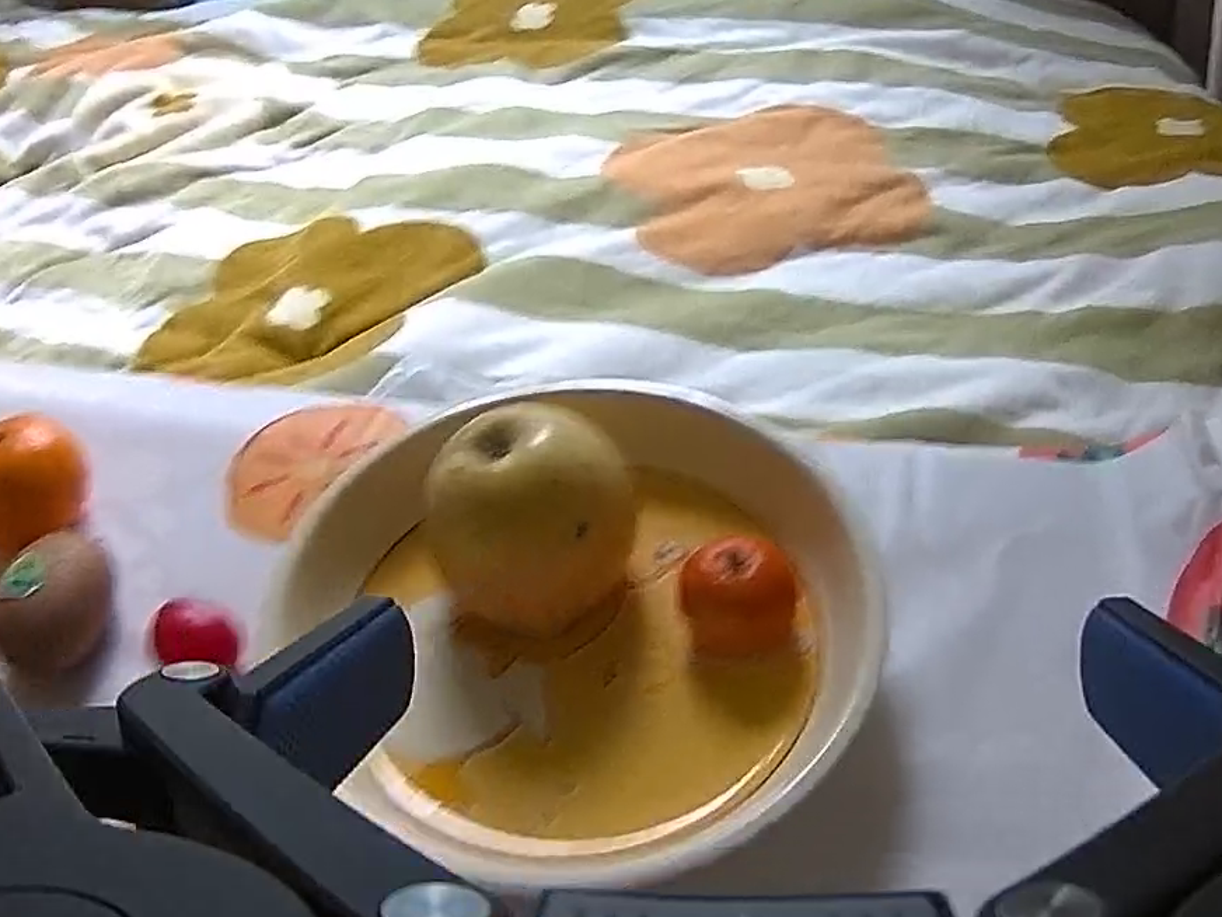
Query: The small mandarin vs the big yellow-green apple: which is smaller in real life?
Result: the small mandarin
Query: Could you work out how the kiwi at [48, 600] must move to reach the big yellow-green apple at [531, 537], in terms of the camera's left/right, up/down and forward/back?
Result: right 0.184 m; up 0.032 m; forward 0.004 m
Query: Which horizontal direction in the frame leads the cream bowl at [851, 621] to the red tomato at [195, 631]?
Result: left
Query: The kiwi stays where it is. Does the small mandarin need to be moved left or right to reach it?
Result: left
